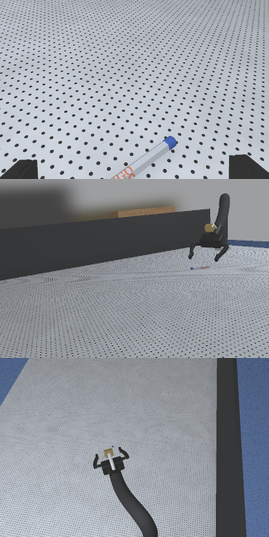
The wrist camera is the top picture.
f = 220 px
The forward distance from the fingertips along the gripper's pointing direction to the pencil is 2.6 centimeters.
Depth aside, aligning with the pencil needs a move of 0.4 centimeters to the left and 1.8 centimeters down.
